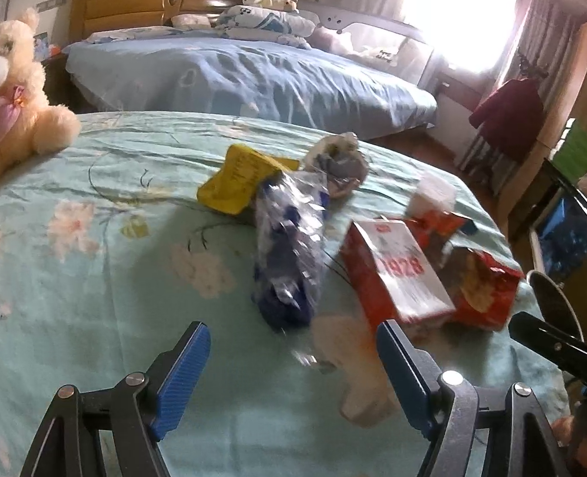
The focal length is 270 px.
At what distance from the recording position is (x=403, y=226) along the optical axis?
195 millimetres

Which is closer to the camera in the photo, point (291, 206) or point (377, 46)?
point (291, 206)

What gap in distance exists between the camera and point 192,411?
103mm

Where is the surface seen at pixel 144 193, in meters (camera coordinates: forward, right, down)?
(0.200, -0.125, -0.039)

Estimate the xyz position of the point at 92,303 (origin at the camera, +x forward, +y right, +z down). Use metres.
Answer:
(0.125, -0.121, 0.037)

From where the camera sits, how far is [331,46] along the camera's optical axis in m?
1.777

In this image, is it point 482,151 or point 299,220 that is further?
point 482,151

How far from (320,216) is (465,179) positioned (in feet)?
7.677

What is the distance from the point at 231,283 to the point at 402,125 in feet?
3.902

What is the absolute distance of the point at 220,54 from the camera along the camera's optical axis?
423 millimetres

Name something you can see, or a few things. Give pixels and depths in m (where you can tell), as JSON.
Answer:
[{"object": "teddy bear", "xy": [2, 91]}, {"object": "green flowered bedspread", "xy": [94, 304], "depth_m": 0.125}, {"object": "red snack bag", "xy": [481, 287], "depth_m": 0.160}, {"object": "crumpled grey wrapper", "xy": [340, 160], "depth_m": 0.245}, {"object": "yellow packet", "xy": [237, 182], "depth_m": 0.187}]

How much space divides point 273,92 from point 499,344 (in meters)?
0.506

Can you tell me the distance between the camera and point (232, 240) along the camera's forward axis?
187 millimetres

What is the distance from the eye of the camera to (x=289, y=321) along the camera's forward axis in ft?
0.444

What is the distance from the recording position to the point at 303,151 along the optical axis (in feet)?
1.021

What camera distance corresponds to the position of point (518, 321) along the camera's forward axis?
0.115m

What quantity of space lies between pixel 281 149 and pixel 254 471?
0.987ft
